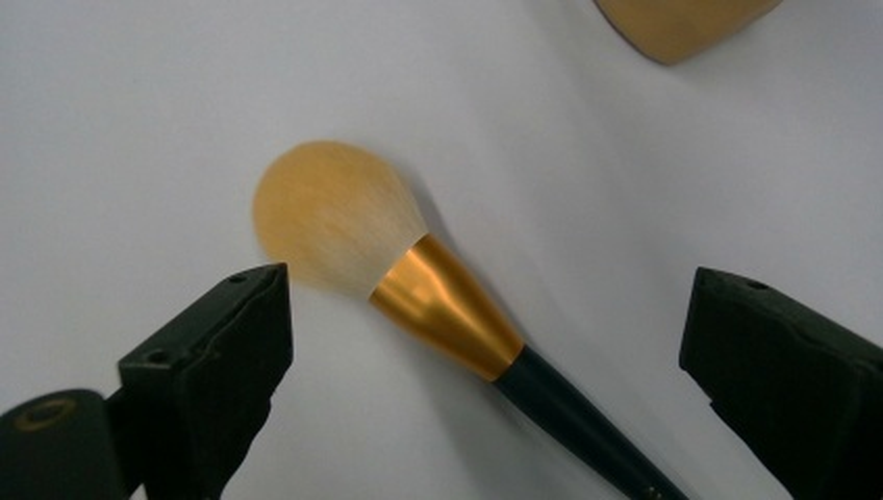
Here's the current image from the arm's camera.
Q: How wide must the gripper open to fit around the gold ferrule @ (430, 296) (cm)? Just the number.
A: 2.4
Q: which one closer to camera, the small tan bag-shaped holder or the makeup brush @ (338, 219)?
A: makeup brush
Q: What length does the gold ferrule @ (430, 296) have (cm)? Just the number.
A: 4.6
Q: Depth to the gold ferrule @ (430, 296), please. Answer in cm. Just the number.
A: 13.7
